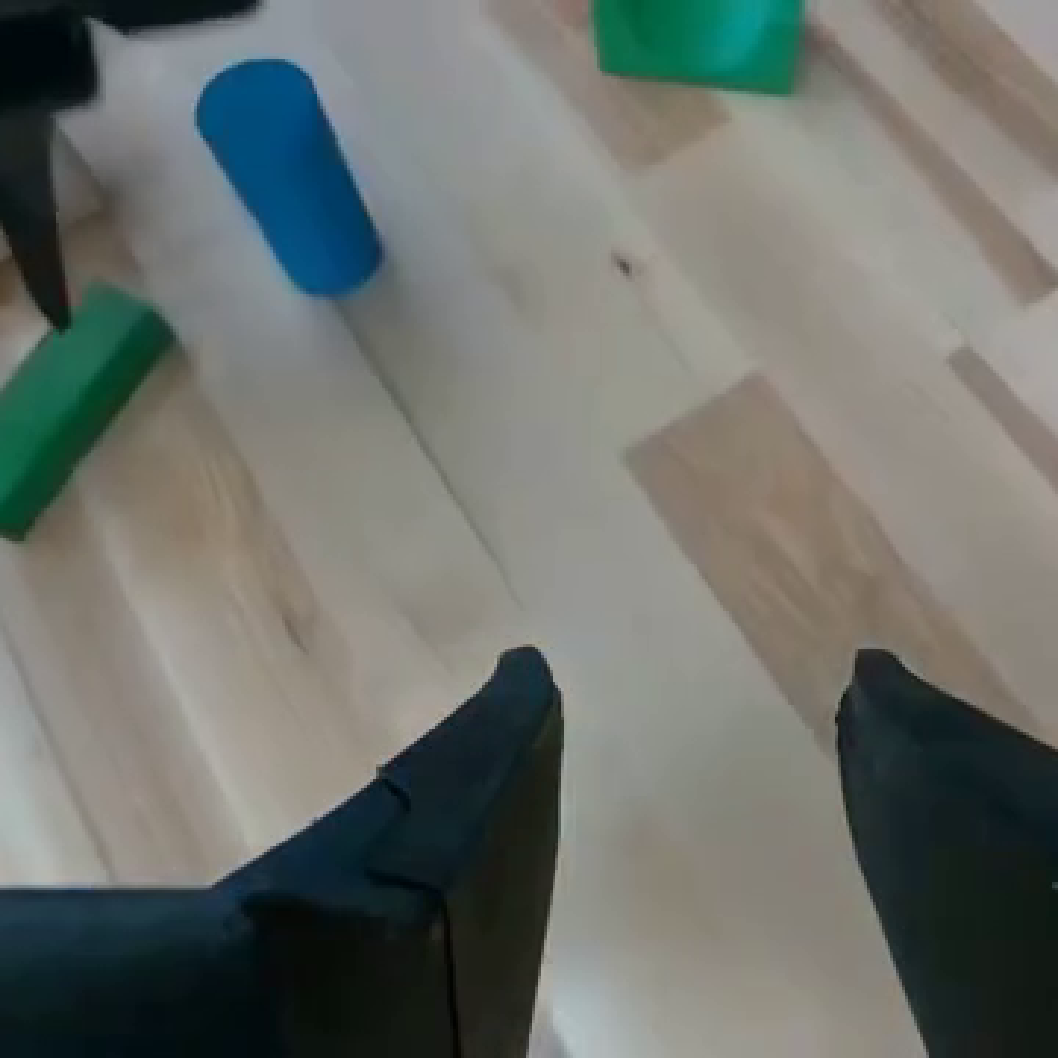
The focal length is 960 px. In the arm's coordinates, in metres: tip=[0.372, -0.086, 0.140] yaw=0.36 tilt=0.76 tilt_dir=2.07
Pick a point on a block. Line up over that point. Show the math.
Block: pixel (1, 474)
Spot straight below the gripper: (725, 827)
Offset right in the picture ≈ -0.187 m
Offset up in the picture ≈ 0.088 m
Picture right, in the arm's axes = (cos(yaw), sin(yaw)) = (cos(0.36), sin(0.36)) = (0.936, 0.352)
Picture up, in the arm's axes = (-sin(yaw), cos(yaw)) = (-0.352, 0.936)
Move = offset right · picture right + offset up · picture up = -0.187 · (0.936, 0.352) + 0.088 · (-0.352, 0.936) = (-0.206, 0.017) m
New position = tip + move = (0.372, -0.086) + (-0.206, 0.017) = (0.166, -0.069) m
Length of the move = √((-0.206)² + 0.017²) = 0.207 m
Lined up to begin with (within 0.02 m)? 0.207 ≥ 0.02, so no
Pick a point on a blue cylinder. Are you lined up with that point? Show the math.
Blue cylinder: pixel (263, 121)
Spot straight below the gripper: (725, 827)
Offset right in the picture ≈ -0.100 m
Offset up in the picture ≈ 0.153 m
Picture right, in the arm's axes = (cos(yaw), sin(yaw)) = (cos(0.36), sin(0.36)) = (0.936, 0.352)
Picture up, in the arm's axes = (-sin(yaw), cos(yaw)) = (-0.352, 0.936)
Move = offset right · picture right + offset up · picture up = -0.100 · (0.936, 0.352) + 0.153 · (-0.352, 0.936) = (-0.147, 0.108) m
New position = tip + move = (0.372, -0.086) + (-0.147, 0.108) = (0.225, 0.022) m
Length of the move = √((-0.147)² + 0.108²) = 0.182 m
Lined up (within 0.02 m)? 0.182 ≥ 0.02, so no
